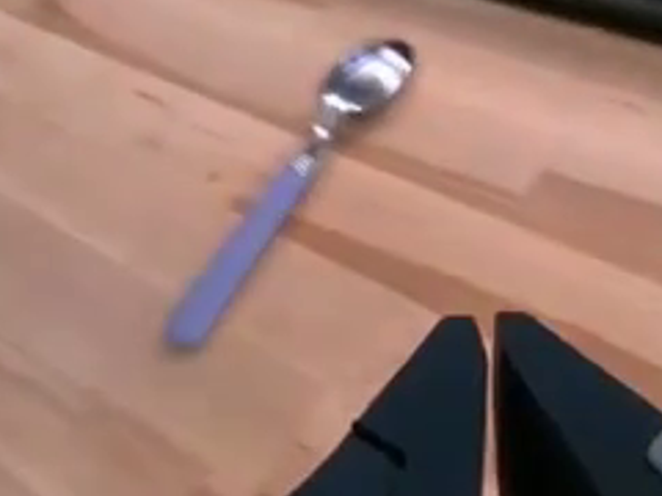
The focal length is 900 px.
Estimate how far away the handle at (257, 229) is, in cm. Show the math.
Physical span ≈ 9.9 cm
Edges: (174, 346), (312, 153)
Span in pixels = √((312 − 174)² + (346 − 153)²) = 237 px
Depth = focal length × physical span ÷ span in pixels = 900 × 9.9 ÷ 237 = 37.6 cm
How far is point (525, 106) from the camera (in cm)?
37.0
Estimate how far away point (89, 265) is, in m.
0.39
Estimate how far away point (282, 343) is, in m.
0.34
